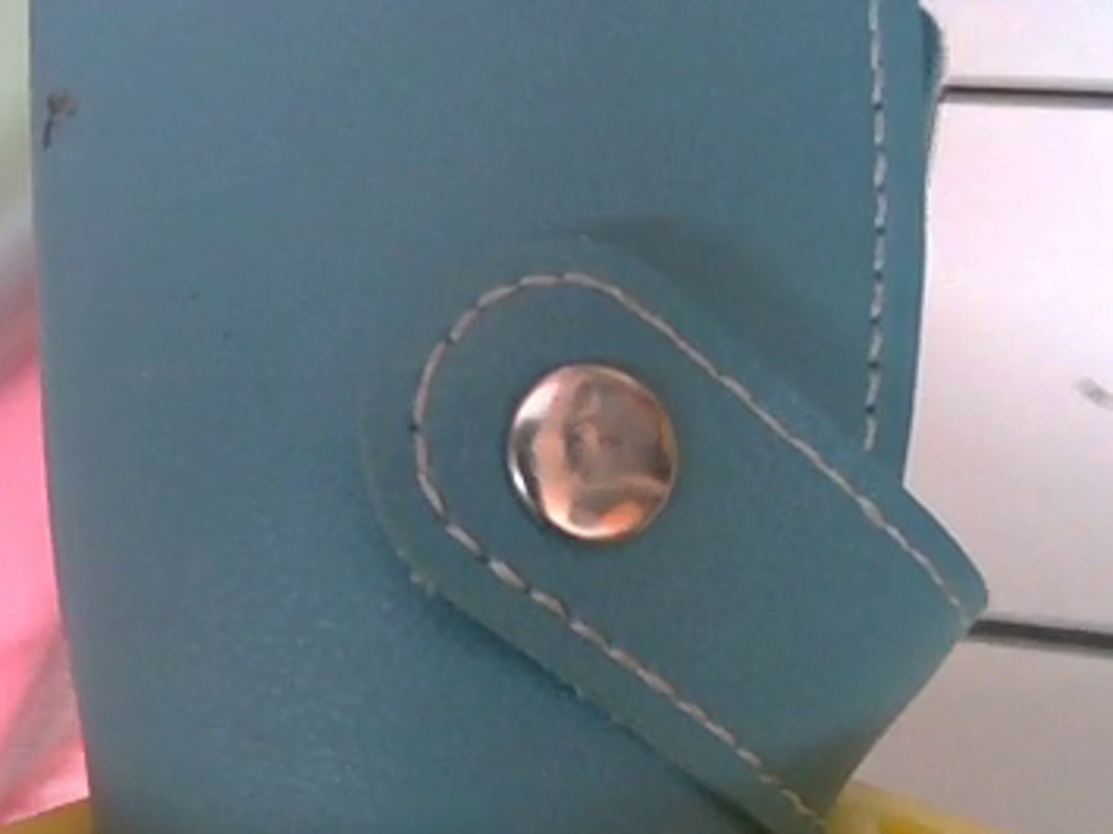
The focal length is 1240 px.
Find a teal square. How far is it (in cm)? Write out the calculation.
Pixel: (437, 264)
Edges: (51, 486), (906, 446)
Size in the image = √((906 − 51)² + (486 − 446)²) = 856 px
True size ≈ 5.3 cm
Depth = focal length × true size / size in the image = 1240 × 5.3 / 856 = 7.7 cm
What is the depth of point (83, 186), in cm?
7.2
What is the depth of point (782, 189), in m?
0.07
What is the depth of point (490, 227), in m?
0.07
